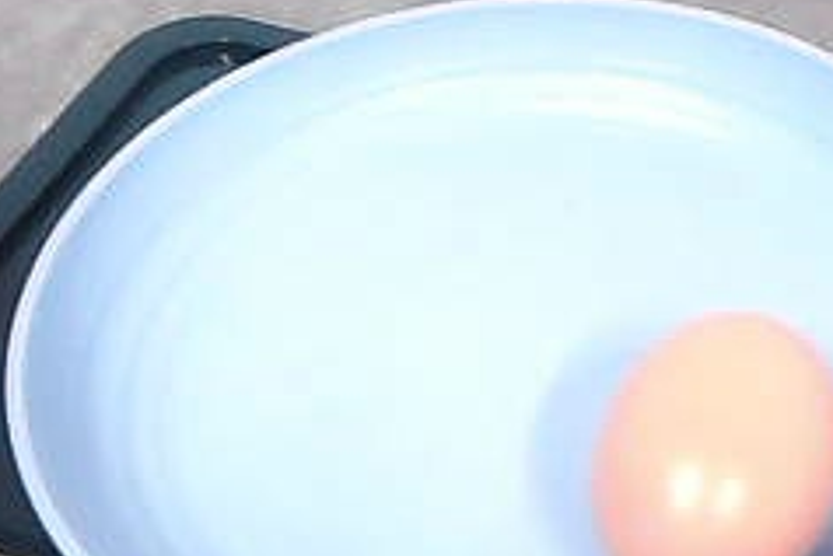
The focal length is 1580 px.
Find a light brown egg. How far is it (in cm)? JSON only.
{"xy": [726, 445], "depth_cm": 26.7}
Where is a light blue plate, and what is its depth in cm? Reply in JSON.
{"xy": [327, 330], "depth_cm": 34.0}
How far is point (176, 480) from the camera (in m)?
0.31
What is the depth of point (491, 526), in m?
0.30
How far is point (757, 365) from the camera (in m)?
0.28
